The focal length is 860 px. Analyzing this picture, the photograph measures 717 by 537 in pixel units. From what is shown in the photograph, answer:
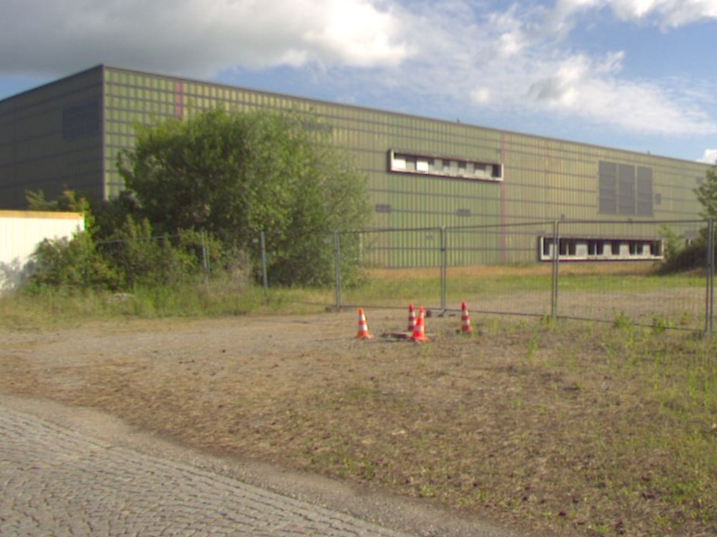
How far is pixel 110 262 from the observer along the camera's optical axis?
2787 cm

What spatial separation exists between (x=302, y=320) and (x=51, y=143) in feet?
110

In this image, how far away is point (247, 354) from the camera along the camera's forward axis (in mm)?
12491

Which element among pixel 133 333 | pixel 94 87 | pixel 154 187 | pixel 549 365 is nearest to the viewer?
pixel 549 365

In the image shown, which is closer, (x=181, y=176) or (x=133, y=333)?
(x=133, y=333)

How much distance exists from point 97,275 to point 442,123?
114 ft

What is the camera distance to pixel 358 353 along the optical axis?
466 inches

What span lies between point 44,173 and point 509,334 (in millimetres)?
39826

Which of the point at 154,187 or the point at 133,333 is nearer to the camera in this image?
the point at 133,333

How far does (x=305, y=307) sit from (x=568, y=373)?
12180 mm

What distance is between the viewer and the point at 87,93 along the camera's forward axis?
43.8 metres

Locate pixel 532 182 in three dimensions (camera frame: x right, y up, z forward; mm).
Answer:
(13160, 6304, 63391)

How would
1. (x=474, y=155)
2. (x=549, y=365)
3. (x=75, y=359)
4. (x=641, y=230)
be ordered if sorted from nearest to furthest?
(x=549, y=365)
(x=75, y=359)
(x=474, y=155)
(x=641, y=230)

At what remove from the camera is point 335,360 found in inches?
448

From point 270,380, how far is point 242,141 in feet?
67.9

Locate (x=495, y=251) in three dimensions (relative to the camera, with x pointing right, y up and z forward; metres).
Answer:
(9.94, 1.15, 60.75)

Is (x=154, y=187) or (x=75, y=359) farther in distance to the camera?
(x=154, y=187)

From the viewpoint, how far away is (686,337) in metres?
12.1

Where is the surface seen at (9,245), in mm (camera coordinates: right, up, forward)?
(-9854, 665, 26170)

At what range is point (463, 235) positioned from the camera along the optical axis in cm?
5855

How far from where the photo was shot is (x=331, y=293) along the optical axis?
25.1 metres

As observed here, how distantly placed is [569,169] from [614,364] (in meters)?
59.5

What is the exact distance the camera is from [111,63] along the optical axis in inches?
1689
